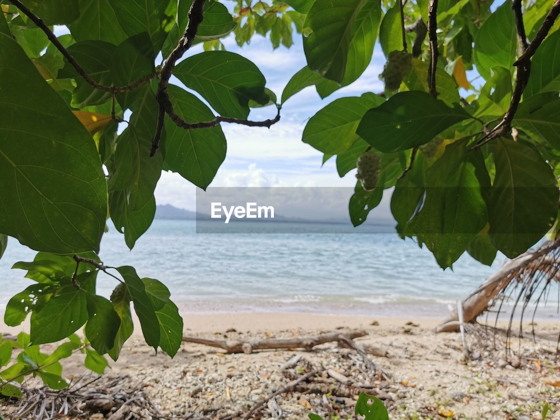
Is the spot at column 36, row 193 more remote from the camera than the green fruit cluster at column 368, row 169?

No

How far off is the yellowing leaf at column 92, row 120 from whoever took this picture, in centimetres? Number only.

96.1

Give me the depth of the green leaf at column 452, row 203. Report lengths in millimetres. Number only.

937

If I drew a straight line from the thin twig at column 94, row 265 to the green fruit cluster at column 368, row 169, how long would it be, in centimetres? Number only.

59.0

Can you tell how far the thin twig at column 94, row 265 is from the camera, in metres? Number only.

1.125

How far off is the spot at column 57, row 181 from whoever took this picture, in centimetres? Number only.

59.7

